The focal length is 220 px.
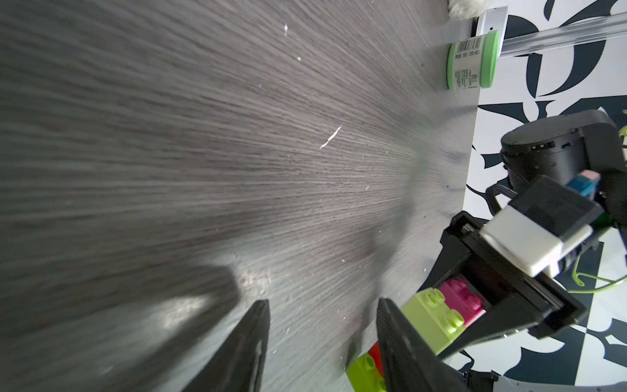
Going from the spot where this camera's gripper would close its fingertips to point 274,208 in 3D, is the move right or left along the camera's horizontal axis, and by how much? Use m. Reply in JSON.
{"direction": "left", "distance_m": 0.022}

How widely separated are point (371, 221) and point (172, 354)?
0.151 m

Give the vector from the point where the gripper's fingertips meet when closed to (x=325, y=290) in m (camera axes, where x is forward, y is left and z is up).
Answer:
(0.055, -0.004, -0.016)

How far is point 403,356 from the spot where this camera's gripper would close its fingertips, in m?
0.038

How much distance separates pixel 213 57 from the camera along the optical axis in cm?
7.7

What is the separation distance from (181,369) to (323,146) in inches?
4.49

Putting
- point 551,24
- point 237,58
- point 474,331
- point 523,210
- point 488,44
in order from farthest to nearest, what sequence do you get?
point 551,24, point 488,44, point 474,331, point 523,210, point 237,58

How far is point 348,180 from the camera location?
15.4cm

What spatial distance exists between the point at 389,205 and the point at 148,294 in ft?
0.631

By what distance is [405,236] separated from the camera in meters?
0.269

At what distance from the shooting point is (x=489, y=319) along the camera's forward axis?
16.5 centimetres

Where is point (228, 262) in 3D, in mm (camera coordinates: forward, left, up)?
(93, 38, -29)

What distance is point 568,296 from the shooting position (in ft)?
0.524

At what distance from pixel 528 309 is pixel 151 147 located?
24.0 centimetres

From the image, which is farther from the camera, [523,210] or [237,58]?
[523,210]

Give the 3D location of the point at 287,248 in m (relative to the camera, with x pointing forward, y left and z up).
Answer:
(0.118, 0.017, -0.030)

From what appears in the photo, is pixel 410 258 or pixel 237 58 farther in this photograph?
pixel 410 258

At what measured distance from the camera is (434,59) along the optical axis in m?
0.268

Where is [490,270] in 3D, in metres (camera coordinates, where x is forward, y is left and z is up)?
(0.182, -0.143, -0.064)

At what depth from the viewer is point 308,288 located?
13.6 centimetres

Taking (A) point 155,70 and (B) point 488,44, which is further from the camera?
(B) point 488,44

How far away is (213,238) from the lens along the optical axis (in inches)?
3.40

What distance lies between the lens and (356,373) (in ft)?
0.599

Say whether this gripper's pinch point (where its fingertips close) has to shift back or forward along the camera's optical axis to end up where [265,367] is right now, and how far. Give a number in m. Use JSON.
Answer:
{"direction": "forward", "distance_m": 0.022}

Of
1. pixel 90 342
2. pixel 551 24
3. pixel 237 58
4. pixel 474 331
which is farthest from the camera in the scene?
pixel 551 24

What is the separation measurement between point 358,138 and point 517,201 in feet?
0.364

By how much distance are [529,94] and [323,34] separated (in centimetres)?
79.3
